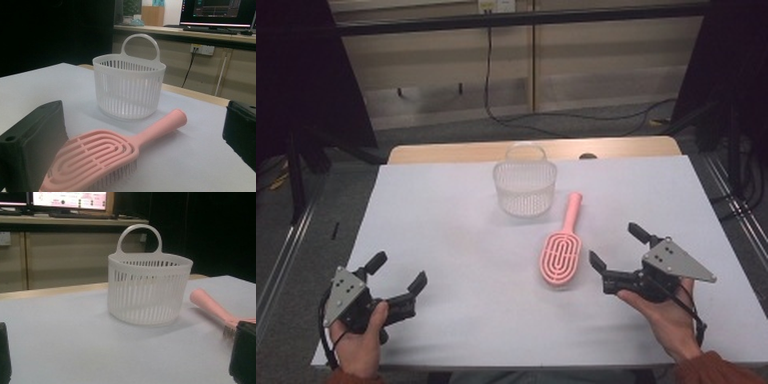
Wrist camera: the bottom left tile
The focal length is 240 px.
What distance separates the basket @ [148, 287] from the camera? -> I'd estimate 33.9 centimeters.
Please compute the straight-line distance between the basket @ [148, 287] and the brush @ [215, 308]. -> Just about 13.6 centimeters.
For my lab report, what is the width of the basket @ [148, 287]? -> About 12.0 centimeters across.
